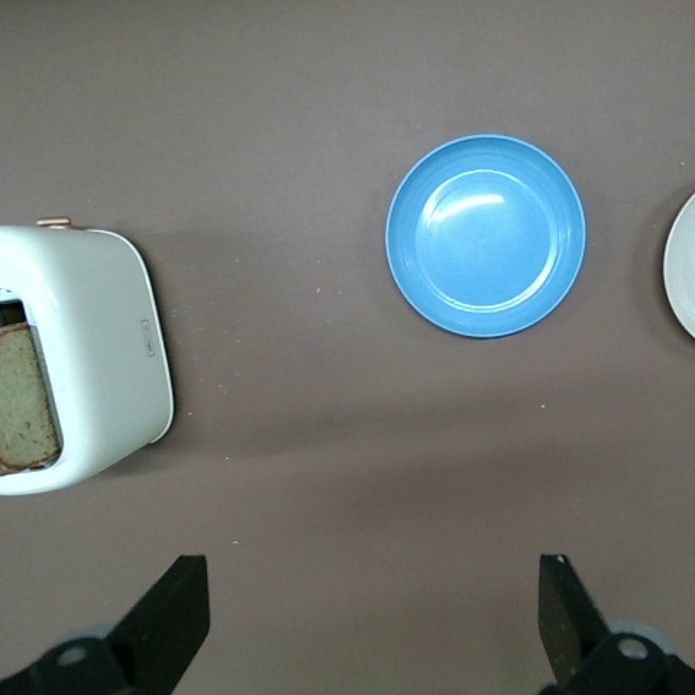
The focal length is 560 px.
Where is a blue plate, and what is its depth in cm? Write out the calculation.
Position in the image: (485, 217)
Edges: (414, 307), (556, 165)
Apparent span = √((556 − 414)² + (307 − 165)²) = 201 px
Physical span ≈ 19.8 cm
Distance from the camera = focal length × physical span ÷ apparent span = 560 × 19.8 ÷ 201 = 55.2 cm
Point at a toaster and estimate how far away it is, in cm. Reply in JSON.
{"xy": [64, 278], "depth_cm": 45.2}
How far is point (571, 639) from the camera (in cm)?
11.8
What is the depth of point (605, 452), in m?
0.61
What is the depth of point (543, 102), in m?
0.56
